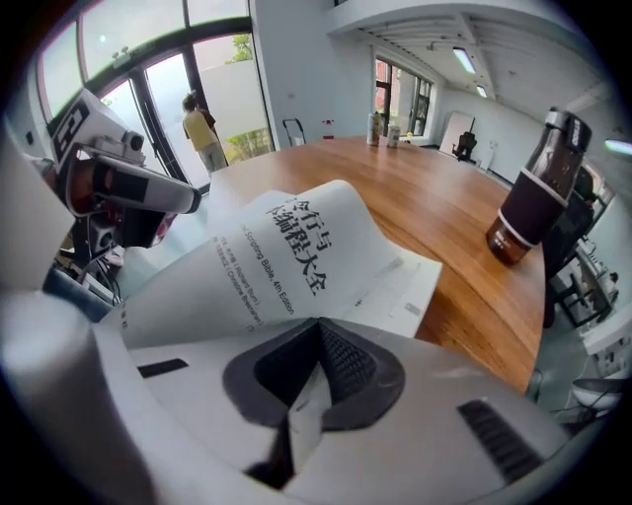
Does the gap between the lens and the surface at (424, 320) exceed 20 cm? no
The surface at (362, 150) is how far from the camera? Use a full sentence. Along the camera's viewing axis, the surface at (362, 150) is 54.3 cm out.
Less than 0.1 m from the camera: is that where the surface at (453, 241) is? no
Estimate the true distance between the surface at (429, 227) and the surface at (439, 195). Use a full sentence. The straight-line distance between the surface at (429, 227) and the surface at (439, 195) is 15.0 cm.
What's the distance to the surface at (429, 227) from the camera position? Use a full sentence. Looking through the camera, the surface at (429, 227) is about 22.4 cm away.
